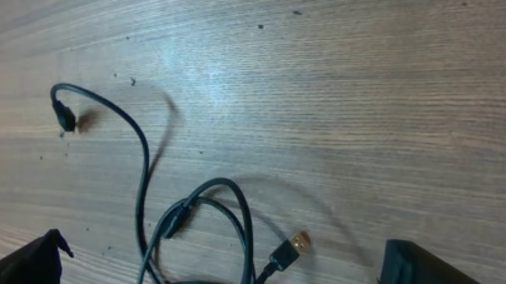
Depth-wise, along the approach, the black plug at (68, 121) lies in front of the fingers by 33.6 cm.
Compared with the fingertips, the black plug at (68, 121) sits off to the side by 18.0 cm to the left.
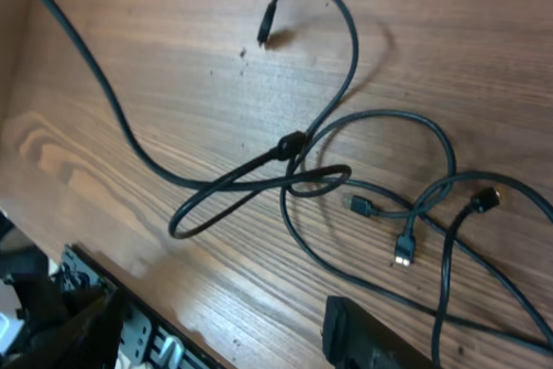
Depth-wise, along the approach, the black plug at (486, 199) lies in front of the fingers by 16.5 cm.
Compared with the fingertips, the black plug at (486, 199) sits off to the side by 19.4 cm to the right.
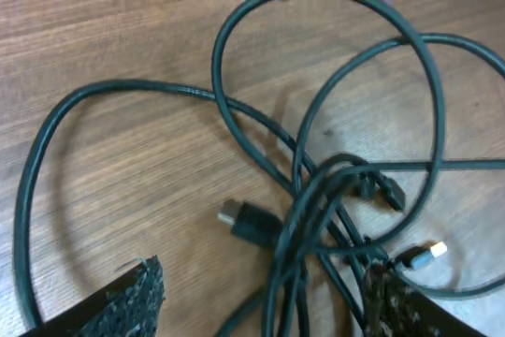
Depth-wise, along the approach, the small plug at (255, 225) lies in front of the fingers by 6.3 cm.
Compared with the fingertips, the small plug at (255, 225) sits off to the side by 0.6 cm to the left.
